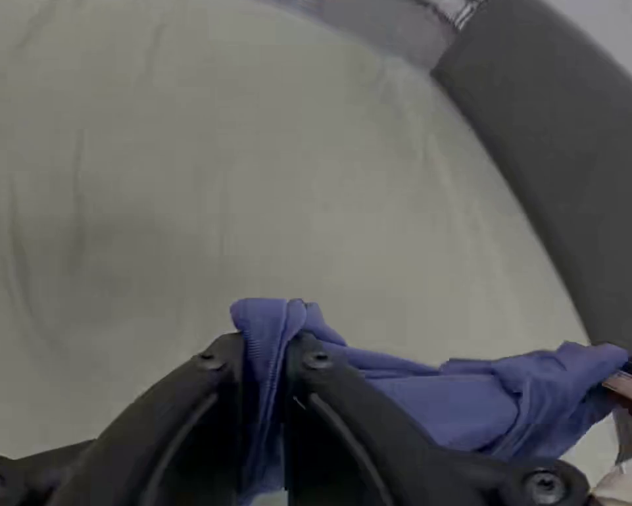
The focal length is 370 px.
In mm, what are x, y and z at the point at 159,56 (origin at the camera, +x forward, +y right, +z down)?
(592, -292, -364)

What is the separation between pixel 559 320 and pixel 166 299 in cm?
85.3

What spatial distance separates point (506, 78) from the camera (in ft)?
3.419

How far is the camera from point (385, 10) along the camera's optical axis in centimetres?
443.0

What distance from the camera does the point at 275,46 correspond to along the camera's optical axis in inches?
33.16

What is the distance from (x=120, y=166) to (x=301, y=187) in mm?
280

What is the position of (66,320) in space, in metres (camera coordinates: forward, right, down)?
(0.313, -0.238, 0.078)

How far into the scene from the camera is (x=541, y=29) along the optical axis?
90.4 cm

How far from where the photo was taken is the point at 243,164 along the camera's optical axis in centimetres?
55.2

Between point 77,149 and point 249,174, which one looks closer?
point 77,149

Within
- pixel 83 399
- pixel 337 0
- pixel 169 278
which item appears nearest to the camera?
pixel 83 399

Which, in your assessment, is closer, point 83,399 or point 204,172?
point 83,399

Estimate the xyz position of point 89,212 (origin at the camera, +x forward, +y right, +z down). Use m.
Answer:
(0.380, -0.261, -0.038)

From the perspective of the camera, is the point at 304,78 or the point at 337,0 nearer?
the point at 304,78

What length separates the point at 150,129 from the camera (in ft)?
1.607

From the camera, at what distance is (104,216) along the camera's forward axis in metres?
0.388

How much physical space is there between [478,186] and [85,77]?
93.6 cm

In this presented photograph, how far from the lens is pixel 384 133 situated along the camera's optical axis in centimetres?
84.4

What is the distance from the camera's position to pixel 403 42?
3.613 m

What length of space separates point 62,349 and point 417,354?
44.7 centimetres

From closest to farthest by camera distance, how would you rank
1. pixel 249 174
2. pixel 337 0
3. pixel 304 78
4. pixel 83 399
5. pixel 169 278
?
1. pixel 83 399
2. pixel 169 278
3. pixel 249 174
4. pixel 304 78
5. pixel 337 0

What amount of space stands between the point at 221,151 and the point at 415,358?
420mm

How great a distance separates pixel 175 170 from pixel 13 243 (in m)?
0.239
